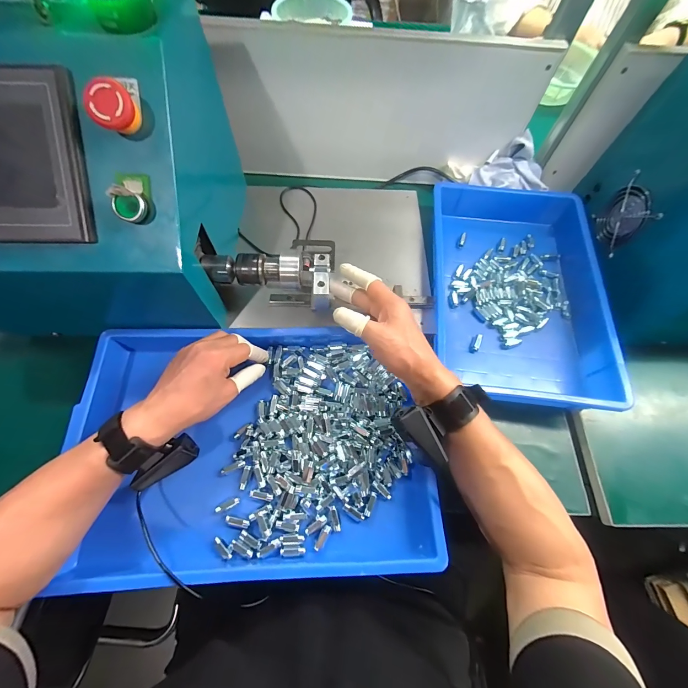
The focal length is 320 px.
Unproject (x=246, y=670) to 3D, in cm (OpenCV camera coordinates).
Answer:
(-7.6, 25.3, 24.7)

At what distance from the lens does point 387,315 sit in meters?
0.35

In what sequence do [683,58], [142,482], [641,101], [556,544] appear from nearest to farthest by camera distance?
[556,544] → [142,482] → [683,58] → [641,101]

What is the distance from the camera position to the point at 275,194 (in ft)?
1.82

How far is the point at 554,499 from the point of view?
1.045ft

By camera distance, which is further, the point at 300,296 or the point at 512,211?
the point at 512,211

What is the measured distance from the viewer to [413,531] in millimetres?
384

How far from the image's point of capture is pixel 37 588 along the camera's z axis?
297mm

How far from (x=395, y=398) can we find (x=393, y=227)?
29.0cm

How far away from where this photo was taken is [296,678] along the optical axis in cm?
23.7

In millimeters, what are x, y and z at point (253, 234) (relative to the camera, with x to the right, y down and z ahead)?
(-148, -179, 519)

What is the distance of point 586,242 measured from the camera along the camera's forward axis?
1.631ft

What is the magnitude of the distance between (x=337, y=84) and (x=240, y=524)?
0.64m

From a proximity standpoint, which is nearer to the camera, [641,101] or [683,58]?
[683,58]

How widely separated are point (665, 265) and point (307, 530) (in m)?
0.56

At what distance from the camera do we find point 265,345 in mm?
459

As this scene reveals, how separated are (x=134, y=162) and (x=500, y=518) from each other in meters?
0.50

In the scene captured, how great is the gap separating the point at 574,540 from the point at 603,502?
0.530 feet

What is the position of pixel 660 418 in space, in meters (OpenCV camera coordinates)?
(0.458, 0.107, 0.461)

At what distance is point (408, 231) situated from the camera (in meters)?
0.53

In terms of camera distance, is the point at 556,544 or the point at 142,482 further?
the point at 142,482

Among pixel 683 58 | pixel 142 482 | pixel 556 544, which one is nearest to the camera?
pixel 556 544

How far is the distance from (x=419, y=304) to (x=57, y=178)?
424 mm
